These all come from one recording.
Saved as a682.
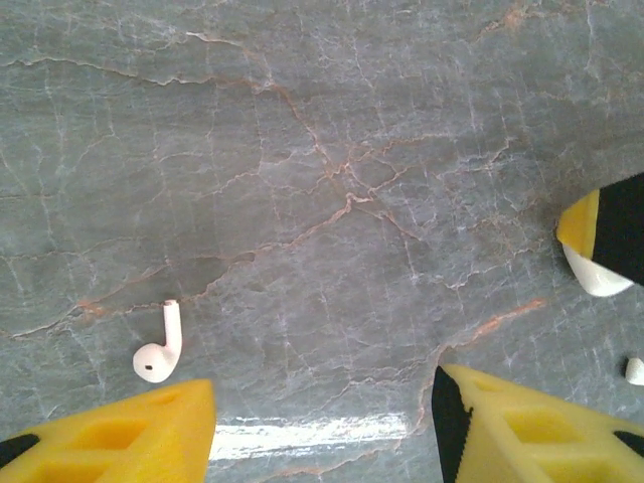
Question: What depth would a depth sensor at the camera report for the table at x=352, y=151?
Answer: It's 7.7 inches away.

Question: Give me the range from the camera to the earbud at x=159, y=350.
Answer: I'd say 6.4 inches.

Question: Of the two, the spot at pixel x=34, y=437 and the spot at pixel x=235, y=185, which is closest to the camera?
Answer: Pretty sure it's the spot at pixel x=34, y=437.

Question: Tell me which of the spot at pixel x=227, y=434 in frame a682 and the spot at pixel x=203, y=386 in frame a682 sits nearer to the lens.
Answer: The spot at pixel x=203, y=386 in frame a682 is nearer the lens.

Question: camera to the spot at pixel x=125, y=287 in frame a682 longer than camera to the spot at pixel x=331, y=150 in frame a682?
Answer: No

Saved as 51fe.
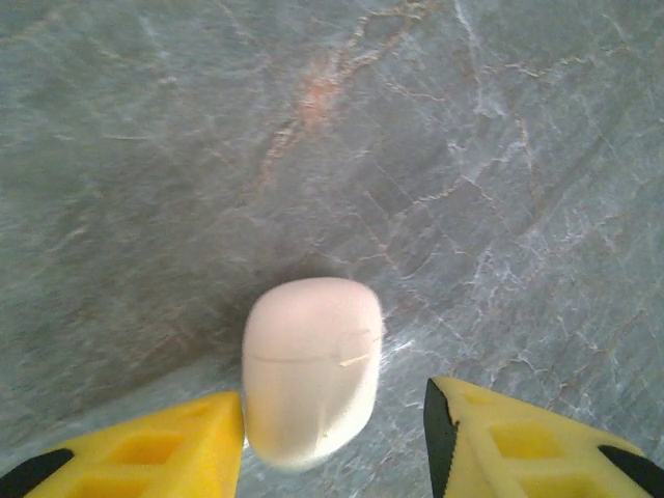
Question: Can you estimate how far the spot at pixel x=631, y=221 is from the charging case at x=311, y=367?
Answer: My estimate is 7.0 inches.

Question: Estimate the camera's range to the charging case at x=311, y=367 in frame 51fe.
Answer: 3.7 inches, roughly.

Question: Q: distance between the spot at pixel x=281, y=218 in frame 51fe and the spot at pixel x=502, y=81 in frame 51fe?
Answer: Approximately 3.8 inches.

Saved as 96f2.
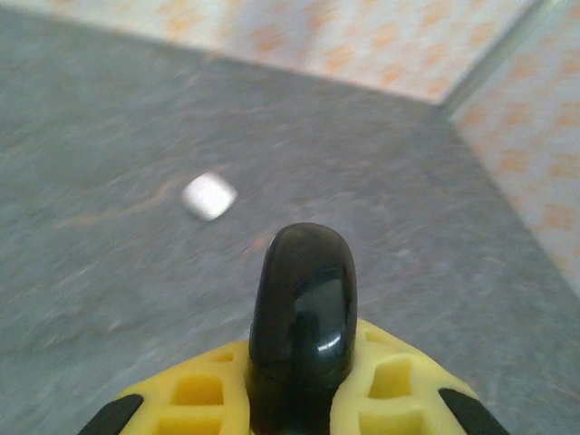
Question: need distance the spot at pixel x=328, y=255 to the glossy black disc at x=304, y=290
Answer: Close to 0.4 inches.

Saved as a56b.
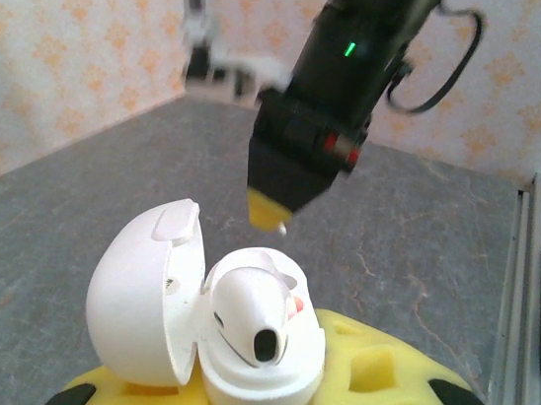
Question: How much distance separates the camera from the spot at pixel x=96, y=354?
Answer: Maybe 14.1 inches.

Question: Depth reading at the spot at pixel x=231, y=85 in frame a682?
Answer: I'd estimate 7.0 inches.

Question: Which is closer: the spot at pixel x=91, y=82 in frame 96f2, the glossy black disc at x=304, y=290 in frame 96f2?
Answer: The glossy black disc at x=304, y=290 in frame 96f2 is the nearer one.

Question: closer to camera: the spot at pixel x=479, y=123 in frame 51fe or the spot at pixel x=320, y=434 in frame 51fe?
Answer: Pretty sure it's the spot at pixel x=320, y=434 in frame 51fe.

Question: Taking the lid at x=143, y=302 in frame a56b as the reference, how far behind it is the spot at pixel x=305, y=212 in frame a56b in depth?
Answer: Looks like 19.7 inches.

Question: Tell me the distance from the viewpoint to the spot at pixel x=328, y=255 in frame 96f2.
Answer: The spot at pixel x=328, y=255 in frame 96f2 sits about 2.8 inches away.

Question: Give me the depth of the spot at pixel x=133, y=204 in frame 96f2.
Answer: Close to 13.6 inches.

